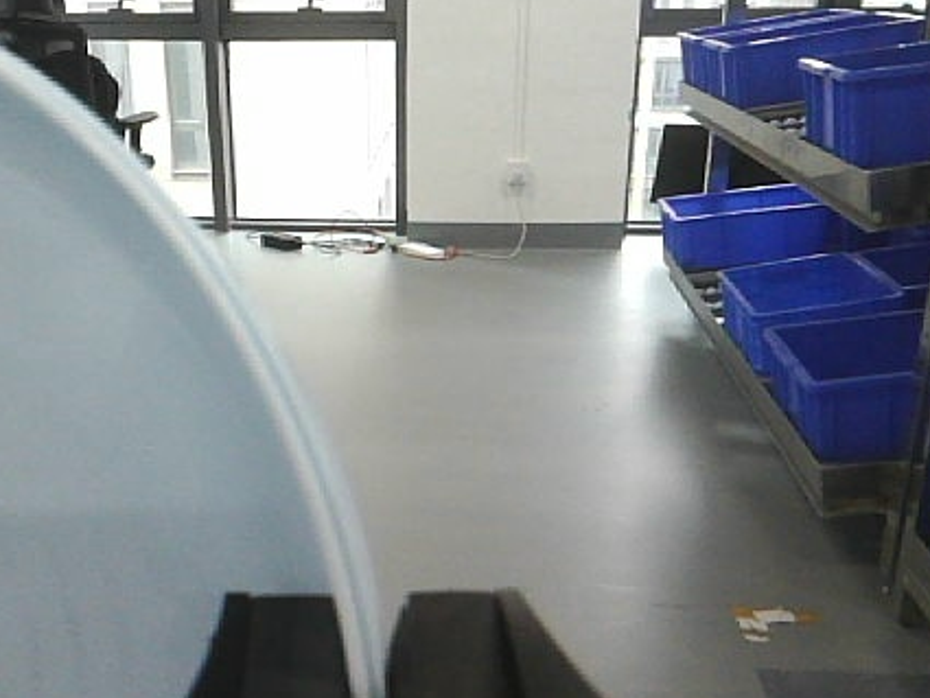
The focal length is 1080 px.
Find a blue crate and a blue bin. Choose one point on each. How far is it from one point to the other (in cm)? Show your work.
Blue crate: pixel (821, 285), depth: about 272.2 cm
Blue bin: pixel (837, 412), depth: about 201.6 cm
Difference in the image plane: about 39.6 cm
Depth difference = 272.2 - 201.6 = 70.6 cm
Distance = sqrt(difference in the image plane^2 + depth difference^2) = sqrt(39.6^2 + 70.6^2) = 80.9 cm
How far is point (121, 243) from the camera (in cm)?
13.4
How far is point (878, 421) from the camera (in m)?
2.007
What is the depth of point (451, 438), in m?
2.709
